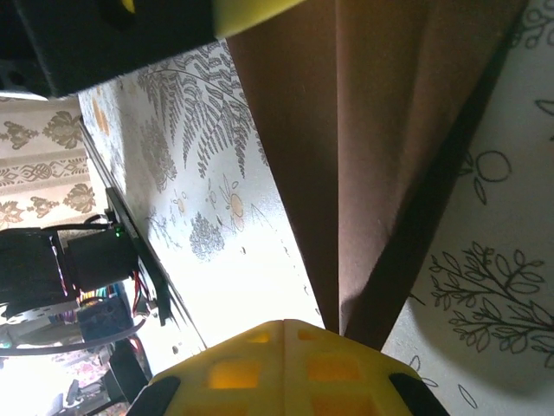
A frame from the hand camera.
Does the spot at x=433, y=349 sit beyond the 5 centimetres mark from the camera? yep
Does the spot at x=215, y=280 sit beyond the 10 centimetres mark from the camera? yep
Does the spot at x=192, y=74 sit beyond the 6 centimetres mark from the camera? yep
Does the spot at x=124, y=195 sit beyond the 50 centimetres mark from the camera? nope
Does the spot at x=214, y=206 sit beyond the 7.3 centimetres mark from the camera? yep
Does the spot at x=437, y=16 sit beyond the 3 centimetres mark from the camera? yep
